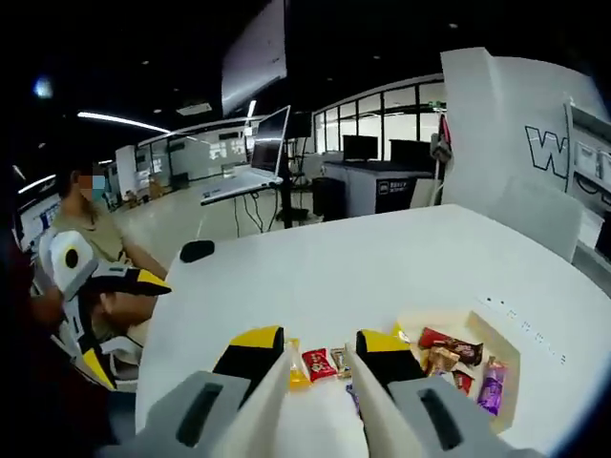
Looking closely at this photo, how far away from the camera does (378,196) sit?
80.81 inches

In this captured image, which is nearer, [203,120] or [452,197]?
[452,197]

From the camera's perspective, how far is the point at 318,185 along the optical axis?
8.352 ft

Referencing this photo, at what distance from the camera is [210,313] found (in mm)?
284

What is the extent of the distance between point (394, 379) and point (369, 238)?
47.5cm

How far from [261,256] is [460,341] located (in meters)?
0.422

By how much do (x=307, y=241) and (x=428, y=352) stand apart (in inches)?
15.09

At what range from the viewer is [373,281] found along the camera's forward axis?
14.04 inches

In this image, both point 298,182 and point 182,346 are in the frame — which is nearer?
point 182,346

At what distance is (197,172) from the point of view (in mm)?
4674

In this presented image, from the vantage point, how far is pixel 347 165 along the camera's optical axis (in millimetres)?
2424

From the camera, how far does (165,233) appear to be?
106.85 inches

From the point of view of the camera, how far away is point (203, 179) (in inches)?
189.59

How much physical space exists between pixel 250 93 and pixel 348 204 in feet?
6.864

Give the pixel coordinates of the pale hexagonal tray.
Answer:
(503, 367)

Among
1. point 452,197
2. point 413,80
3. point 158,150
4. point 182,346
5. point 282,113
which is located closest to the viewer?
point 182,346

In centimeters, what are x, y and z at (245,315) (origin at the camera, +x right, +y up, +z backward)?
(-11.2, -12.0, -28.7)

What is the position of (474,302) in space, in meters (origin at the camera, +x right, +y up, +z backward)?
(0.283, -0.115, -0.269)
